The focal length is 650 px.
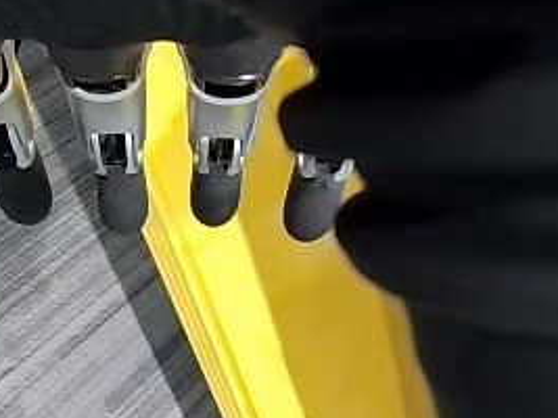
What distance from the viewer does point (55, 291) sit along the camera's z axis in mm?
766

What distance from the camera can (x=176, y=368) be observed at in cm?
91.4

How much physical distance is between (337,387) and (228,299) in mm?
252

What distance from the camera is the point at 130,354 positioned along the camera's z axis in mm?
850

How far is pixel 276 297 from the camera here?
79.1 cm

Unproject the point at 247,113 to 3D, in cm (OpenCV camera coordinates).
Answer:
(-0.8, -2.1, 15.9)

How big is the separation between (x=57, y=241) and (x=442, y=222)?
0.77 meters

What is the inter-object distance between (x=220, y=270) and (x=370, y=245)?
2.172 feet

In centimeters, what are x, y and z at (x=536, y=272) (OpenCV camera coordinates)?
(2.0, 0.5, 5.6)

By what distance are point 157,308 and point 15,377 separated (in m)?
0.23

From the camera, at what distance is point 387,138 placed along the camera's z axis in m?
0.06

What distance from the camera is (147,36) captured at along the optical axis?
8.8 centimetres

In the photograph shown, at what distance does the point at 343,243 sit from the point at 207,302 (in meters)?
0.65

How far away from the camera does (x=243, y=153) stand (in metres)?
0.17

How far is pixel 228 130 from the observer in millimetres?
163

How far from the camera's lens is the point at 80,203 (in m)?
0.80

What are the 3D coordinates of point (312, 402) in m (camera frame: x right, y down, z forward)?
(0.047, 0.251, 0.851)
